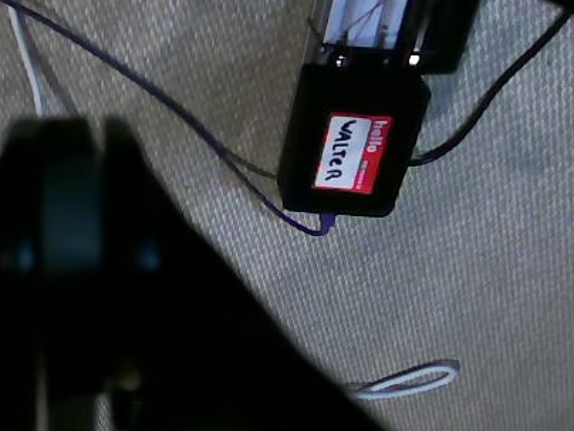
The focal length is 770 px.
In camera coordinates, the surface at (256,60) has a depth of 0.72m.
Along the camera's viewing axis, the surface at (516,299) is 0.91m out.
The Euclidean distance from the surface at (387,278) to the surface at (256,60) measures 0.29m.
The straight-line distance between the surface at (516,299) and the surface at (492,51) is 0.30m.
